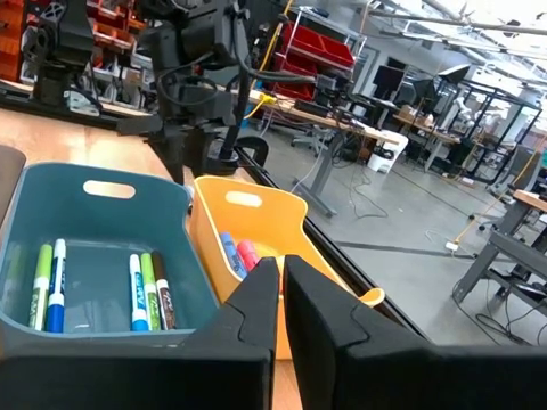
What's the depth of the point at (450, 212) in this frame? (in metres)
4.499 metres

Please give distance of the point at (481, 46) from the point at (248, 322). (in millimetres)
6075 millimetres

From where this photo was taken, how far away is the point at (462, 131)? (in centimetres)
523.0 centimetres

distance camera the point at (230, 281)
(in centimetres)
26.8 centimetres

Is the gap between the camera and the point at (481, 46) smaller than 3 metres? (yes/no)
no

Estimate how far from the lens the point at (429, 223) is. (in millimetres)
3990 millimetres

